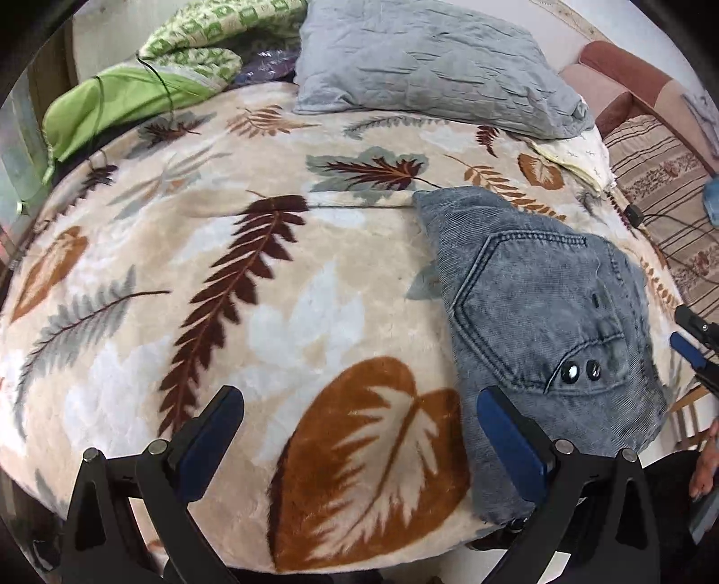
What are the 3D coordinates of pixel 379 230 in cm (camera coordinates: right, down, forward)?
(1.7, -6.3, 21.8)

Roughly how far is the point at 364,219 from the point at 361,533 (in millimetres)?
223

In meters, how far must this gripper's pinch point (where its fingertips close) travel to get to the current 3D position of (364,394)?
0.02

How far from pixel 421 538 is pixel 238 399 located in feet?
0.39

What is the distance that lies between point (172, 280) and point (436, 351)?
0.19 m

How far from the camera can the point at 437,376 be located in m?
0.16

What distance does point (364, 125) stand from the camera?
13.86 inches

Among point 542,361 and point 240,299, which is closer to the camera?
point 542,361

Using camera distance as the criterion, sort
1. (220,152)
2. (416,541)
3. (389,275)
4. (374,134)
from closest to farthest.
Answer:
(416,541) < (389,275) < (220,152) < (374,134)

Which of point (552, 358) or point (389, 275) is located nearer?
point (552, 358)

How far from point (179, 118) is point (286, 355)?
1.601 feet

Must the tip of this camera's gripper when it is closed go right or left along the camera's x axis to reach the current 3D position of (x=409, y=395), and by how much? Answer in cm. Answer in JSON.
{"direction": "right", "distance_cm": 2.9}

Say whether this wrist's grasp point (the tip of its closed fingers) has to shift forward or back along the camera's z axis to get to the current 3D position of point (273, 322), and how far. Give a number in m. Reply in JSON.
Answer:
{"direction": "forward", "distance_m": 0.031}

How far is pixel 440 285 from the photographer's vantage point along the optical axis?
19.3 centimetres

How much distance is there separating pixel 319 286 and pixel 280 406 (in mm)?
82

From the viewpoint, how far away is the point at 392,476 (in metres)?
0.12

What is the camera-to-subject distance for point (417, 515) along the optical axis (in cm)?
11.4

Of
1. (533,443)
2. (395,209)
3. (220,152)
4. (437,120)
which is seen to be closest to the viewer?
(533,443)

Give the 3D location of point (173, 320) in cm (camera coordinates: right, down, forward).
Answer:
(-12.1, 0.8, 15.2)

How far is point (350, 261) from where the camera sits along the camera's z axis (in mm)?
197

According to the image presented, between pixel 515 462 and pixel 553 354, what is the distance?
87 millimetres

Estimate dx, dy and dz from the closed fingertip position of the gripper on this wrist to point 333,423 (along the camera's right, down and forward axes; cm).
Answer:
(-1.3, 2.6, 0.6)

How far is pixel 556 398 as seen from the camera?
121 mm

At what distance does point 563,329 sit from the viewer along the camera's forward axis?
0.13 m

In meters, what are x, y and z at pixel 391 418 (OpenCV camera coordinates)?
(0.018, 0.060, 0.141)

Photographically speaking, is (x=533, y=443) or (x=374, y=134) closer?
(x=533, y=443)

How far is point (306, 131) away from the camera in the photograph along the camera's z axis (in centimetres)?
32.3
